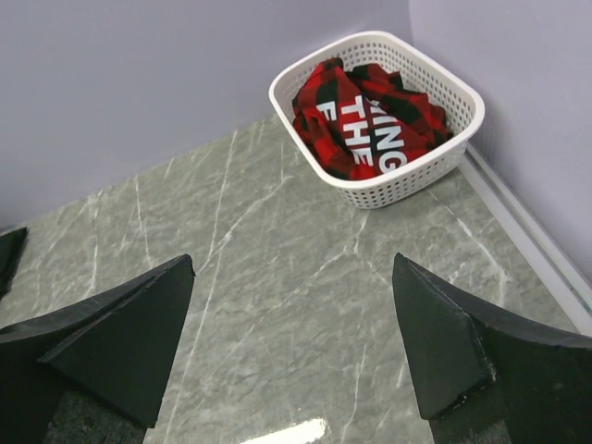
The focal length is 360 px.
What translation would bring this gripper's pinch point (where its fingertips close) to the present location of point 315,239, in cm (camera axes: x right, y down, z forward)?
(2.4, 1.0, 38.6)

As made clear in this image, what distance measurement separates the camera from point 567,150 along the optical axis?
1.260 feet

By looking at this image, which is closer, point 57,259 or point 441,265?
point 441,265

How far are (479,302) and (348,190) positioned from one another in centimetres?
37.2

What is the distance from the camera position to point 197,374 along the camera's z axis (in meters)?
0.472

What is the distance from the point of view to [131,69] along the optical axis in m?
0.635

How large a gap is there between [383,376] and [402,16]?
0.617 m

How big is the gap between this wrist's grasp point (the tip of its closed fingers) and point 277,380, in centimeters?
33.5

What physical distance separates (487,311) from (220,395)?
43.1 centimetres

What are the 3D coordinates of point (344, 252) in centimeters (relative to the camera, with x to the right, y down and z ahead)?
(5.7, 4.5, 50.7)

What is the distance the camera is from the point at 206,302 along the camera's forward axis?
0.534 meters

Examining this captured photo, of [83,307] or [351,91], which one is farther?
[351,91]

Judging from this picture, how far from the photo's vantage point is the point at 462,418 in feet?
0.276

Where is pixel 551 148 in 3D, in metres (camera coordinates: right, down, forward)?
(0.282, -0.081, 0.407)

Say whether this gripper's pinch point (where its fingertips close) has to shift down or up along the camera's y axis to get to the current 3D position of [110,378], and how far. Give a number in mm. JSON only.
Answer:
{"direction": "down", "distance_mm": 21}

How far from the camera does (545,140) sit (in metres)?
0.414

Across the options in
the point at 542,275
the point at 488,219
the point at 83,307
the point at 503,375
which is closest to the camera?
the point at 503,375

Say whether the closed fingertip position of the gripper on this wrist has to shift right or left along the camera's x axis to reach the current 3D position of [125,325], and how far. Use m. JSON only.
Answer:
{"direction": "left", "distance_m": 0.042}

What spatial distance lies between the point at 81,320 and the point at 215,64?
66.2 cm

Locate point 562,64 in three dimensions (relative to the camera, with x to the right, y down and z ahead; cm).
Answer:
(25.1, -15.1, 34.7)

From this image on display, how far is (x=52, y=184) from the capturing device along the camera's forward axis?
0.773 m

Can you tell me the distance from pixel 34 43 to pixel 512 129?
0.729 metres

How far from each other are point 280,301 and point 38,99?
56.6cm

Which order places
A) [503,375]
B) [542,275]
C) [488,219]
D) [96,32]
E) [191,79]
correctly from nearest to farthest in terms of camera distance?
[503,375], [542,275], [488,219], [96,32], [191,79]

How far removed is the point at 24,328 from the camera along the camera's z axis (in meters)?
0.077

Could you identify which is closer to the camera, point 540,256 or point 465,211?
point 540,256

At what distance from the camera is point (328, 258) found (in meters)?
0.509
